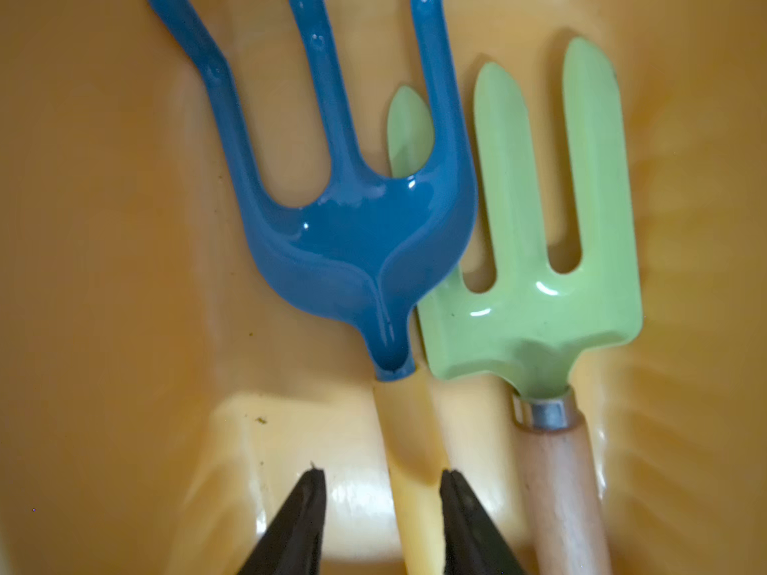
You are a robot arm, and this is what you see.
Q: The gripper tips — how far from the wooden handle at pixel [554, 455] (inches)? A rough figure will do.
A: 2 in
